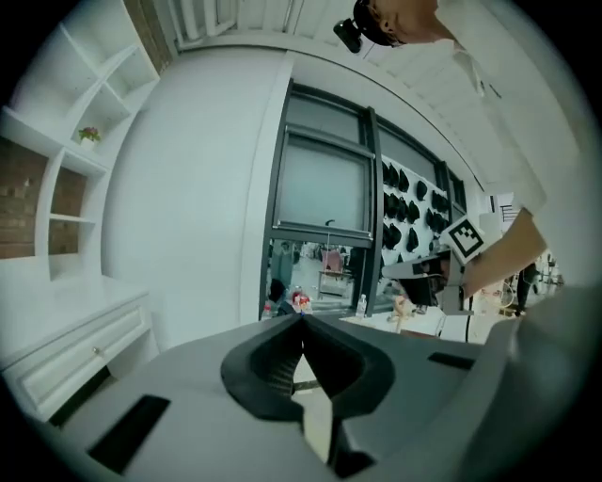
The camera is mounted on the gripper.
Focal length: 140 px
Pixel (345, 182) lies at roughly 1.145 m from the camera.
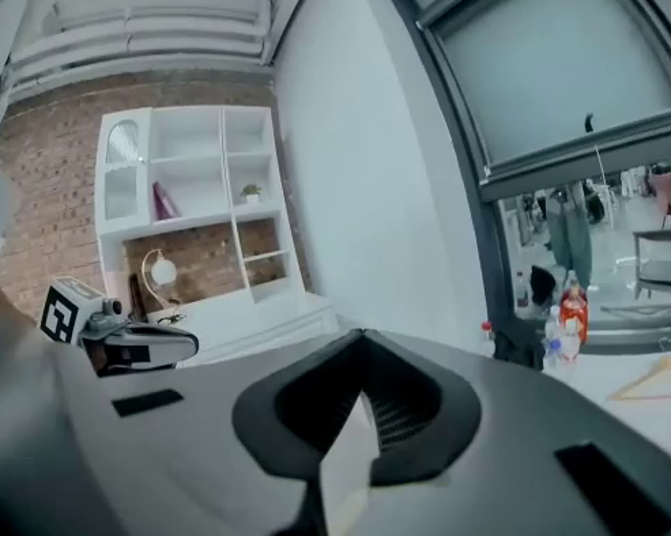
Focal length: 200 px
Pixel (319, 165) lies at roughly 1.018 m from the camera.
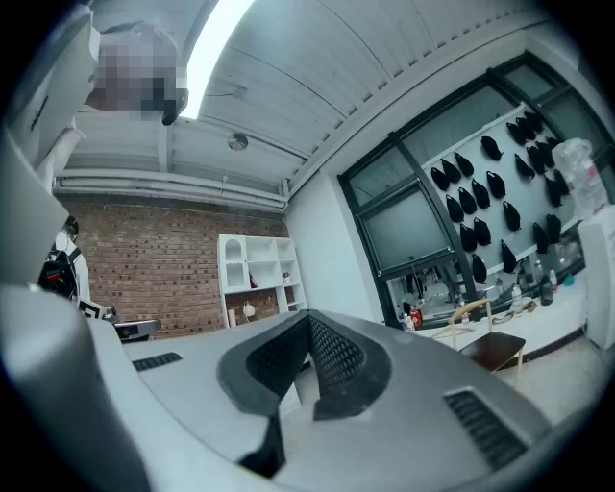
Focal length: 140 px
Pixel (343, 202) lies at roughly 1.842 m from the camera.
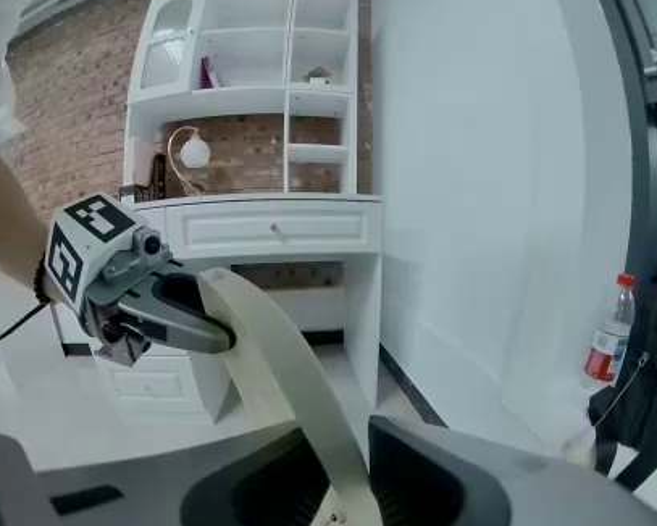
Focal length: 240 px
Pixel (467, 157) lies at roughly 0.552 m from the camera.
